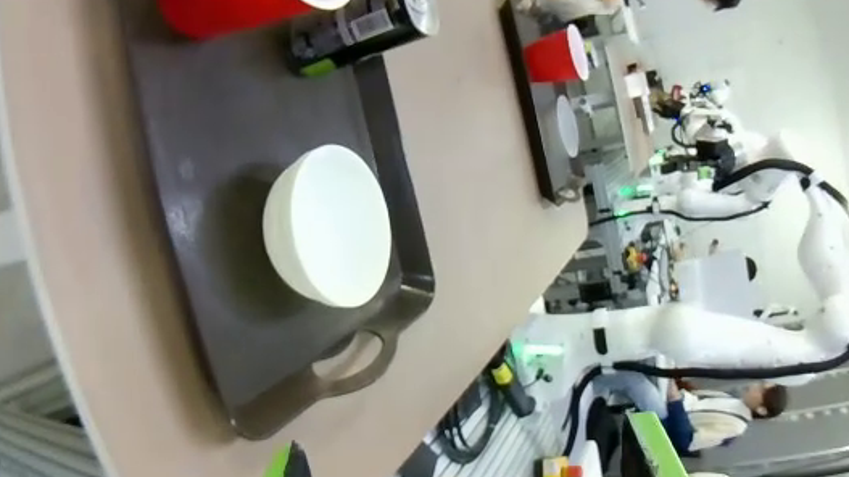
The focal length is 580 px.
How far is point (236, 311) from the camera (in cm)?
36.5
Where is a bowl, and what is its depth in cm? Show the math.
Pixel: (327, 224)
Edge pixels: (327, 145), (327, 305)
Apparent span = 305 − 145 = 160 px
Real span ≈ 10.7 cm
Depth = focal length × real span ÷ apparent span = 580 × 10.7 ÷ 160 = 38.8 cm
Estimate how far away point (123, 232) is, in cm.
29.9
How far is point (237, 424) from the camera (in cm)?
32.5
